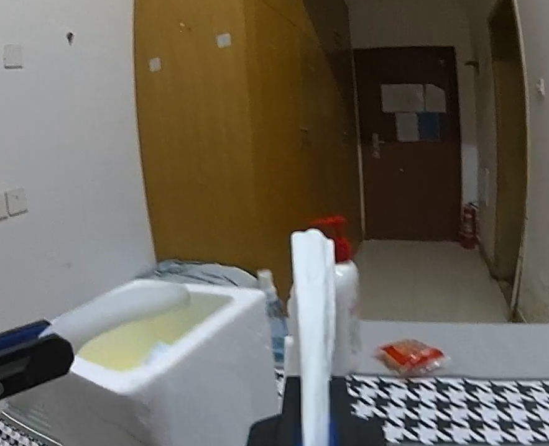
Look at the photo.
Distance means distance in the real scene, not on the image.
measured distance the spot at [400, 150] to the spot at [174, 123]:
2.7 m
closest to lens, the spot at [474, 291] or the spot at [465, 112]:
the spot at [474, 291]
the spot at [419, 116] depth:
3.6 m
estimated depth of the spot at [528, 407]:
0.3 m
